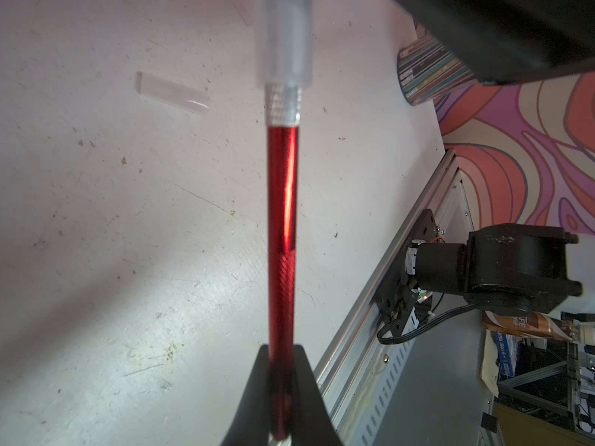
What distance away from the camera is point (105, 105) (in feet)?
0.420

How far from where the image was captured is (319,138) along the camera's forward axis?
25.1 cm

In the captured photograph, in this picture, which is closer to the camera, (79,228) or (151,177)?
(79,228)

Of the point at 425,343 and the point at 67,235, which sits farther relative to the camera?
the point at 425,343

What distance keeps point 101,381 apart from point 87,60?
15.9 cm

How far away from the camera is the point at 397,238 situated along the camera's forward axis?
0.358m

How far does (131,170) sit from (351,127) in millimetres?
232

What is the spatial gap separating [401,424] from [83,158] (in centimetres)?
41.9

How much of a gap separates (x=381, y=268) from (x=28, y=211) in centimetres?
31.8

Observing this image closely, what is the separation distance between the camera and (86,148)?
122 mm

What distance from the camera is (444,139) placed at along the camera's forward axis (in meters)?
0.542

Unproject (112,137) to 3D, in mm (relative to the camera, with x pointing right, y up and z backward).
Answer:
(-103, 44, -130)

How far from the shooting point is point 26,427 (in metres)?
0.104

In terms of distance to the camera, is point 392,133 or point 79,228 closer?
point 79,228

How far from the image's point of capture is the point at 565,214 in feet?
1.624

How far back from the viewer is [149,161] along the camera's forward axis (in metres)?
0.143

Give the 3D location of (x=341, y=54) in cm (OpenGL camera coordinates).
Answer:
(4.8, 17.7, -28.1)
